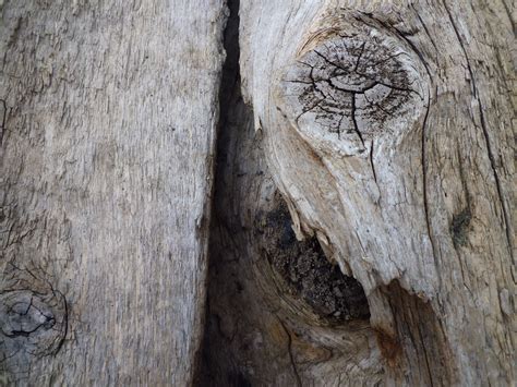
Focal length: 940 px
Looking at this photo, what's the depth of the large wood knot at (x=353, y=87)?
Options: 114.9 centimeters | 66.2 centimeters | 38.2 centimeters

38.2 centimeters

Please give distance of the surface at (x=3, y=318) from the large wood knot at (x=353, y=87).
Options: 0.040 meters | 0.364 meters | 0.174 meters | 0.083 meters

0.174 meters

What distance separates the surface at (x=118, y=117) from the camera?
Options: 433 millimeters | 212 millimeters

433 millimeters

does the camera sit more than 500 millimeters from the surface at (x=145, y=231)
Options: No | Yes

No

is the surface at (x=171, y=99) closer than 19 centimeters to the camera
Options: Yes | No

No

